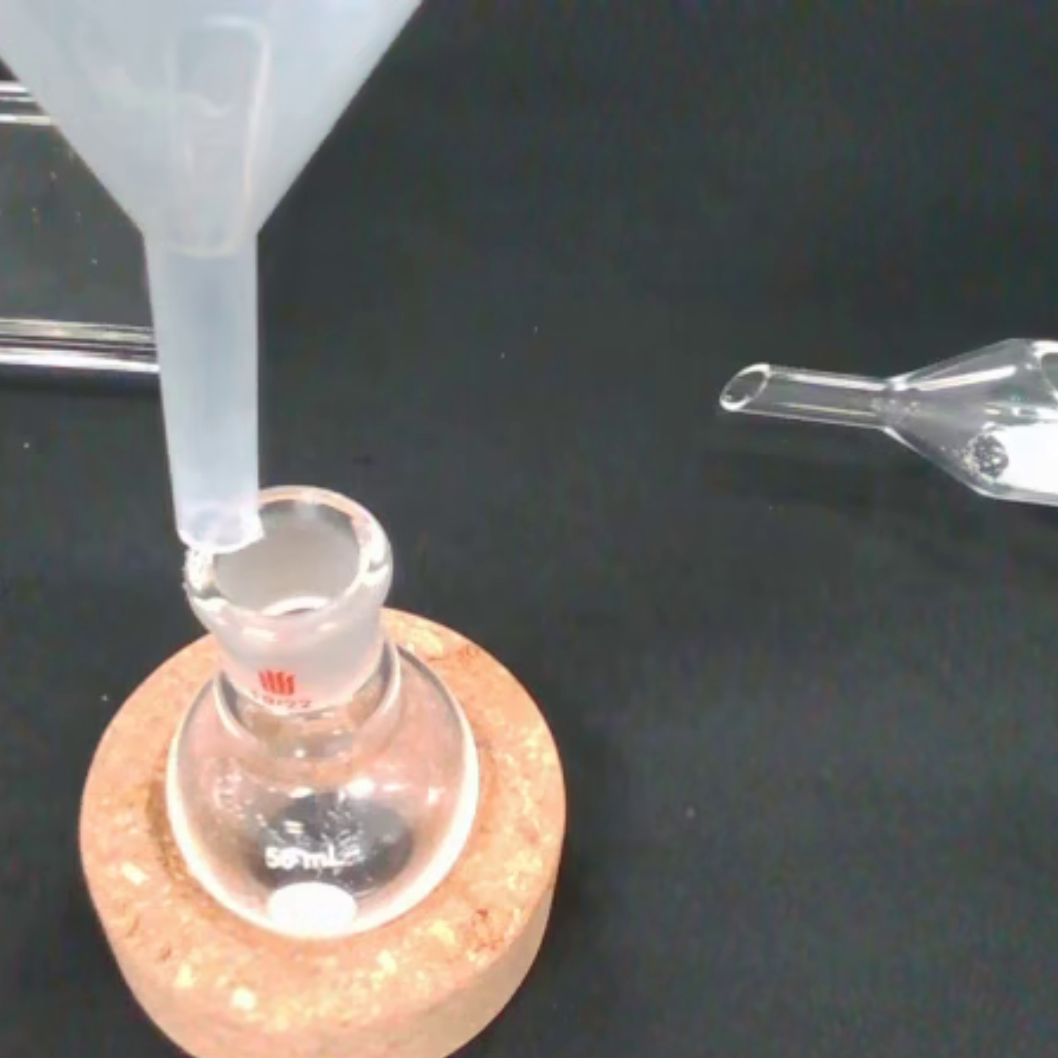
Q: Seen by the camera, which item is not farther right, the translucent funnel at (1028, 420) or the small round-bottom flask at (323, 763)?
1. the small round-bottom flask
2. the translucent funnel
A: 1.
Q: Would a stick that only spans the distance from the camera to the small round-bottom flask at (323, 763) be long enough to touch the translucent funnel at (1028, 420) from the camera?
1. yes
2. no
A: 2.
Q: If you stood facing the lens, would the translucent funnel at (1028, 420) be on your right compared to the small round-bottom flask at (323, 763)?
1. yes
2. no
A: 2.
